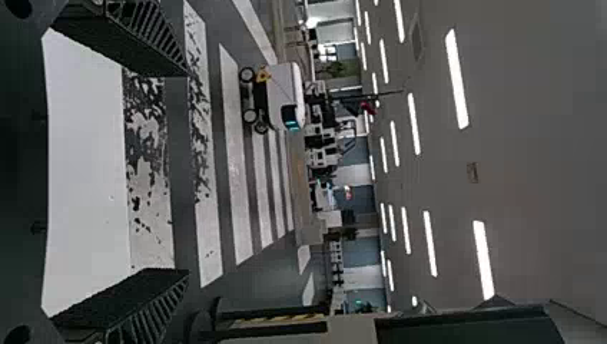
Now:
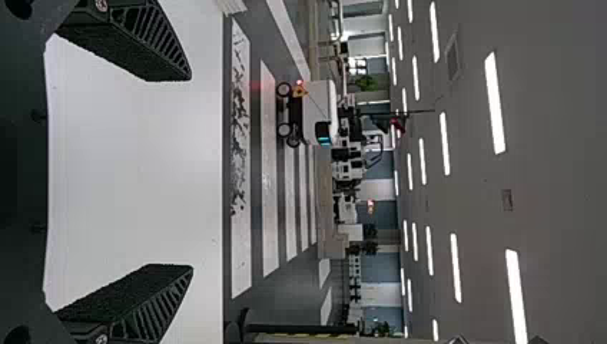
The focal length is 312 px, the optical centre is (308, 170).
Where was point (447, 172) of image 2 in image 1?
[417, 152]
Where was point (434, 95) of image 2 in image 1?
[402, 76]
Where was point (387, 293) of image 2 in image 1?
[369, 275]
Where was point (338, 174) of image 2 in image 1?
[313, 161]
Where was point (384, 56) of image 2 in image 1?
[353, 42]
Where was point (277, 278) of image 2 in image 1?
[251, 266]
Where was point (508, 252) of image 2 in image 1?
[476, 224]
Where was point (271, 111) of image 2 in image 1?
[235, 97]
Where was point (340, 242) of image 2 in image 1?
[317, 228]
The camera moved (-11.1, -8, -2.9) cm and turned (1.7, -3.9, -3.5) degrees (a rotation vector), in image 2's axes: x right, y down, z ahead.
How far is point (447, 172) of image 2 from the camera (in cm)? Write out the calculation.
In image 1: (417, 152)
Lens distortion: small
Corrected for the turn = (417, 152) rotated by (-1.7, 3.9, 3.5) degrees = (442, 168)
Disparity in x = 442 - 447 = -5 px, too small to triangulate
Depth: about 612.8 cm
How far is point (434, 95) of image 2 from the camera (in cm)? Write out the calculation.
In image 1: (402, 76)
Lens distortion: small
Corrected for the turn = (402, 76) rotated by (-1.7, 3.9, 3.5) degrees = (430, 91)
Disparity in x = 430 - 434 = -4 px, too small to triangulate
Depth: about 676.7 cm
